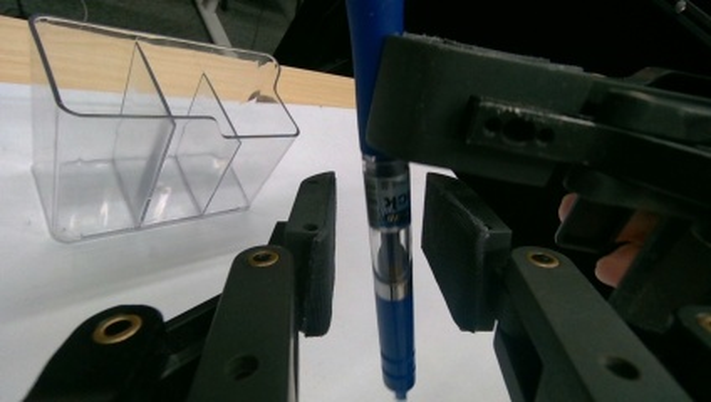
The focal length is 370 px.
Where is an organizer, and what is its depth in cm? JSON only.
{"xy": [166, 129], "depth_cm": 17.0}
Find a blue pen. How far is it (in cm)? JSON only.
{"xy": [391, 290], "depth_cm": 9.7}
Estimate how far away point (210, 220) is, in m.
0.266
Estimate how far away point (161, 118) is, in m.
0.164
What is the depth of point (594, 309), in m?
0.059
